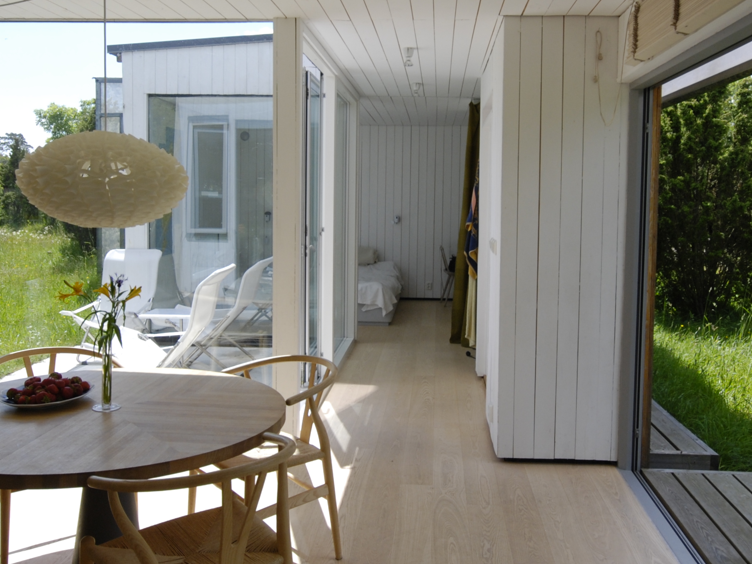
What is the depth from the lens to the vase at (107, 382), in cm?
231.1
